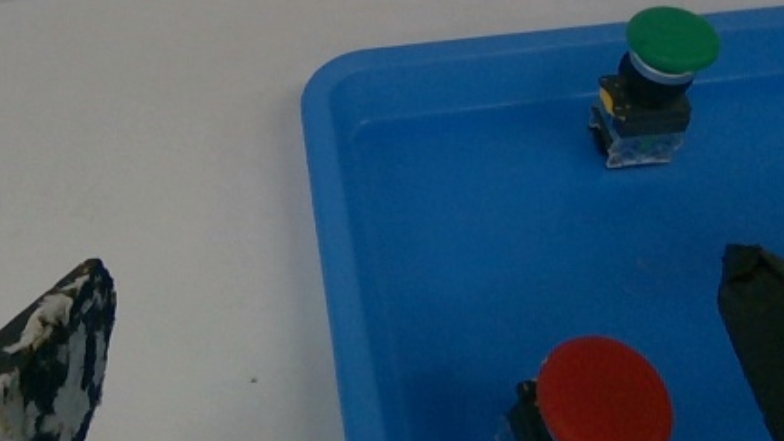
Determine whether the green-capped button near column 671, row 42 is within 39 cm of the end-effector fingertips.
Yes.
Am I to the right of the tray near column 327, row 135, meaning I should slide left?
Yes.
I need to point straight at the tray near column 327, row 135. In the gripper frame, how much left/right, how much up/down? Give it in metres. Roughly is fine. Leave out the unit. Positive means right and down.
-0.02, 0.10
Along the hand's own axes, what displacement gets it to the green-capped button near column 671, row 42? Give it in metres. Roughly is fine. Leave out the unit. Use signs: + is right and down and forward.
0.12, 0.06, 0.20
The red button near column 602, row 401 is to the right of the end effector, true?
Yes.
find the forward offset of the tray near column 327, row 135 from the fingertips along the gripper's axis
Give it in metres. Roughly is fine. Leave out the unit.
0.21
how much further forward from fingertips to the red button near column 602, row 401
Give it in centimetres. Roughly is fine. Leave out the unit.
6
